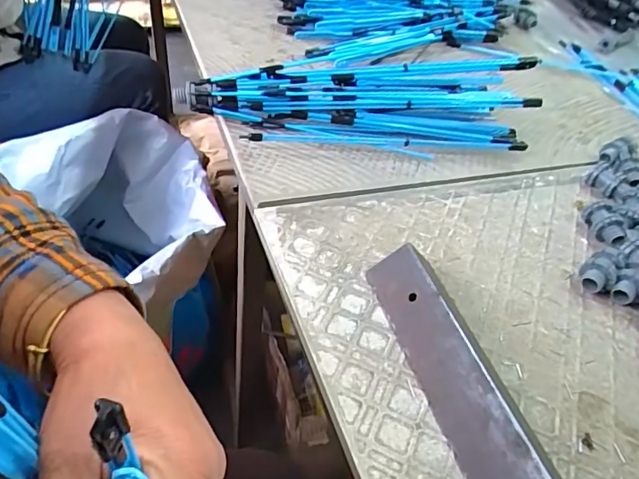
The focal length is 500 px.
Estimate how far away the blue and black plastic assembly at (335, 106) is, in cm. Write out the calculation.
Edges: (174, 101), (541, 99)
True size ≈ 32.9 cm
Apparent size = √((541 - 174)² + (101 - 99)²) = 367 px
Distance from the camera = focal length × true size / apparent size = 500 × 32.9 / 367 = 44.8 cm
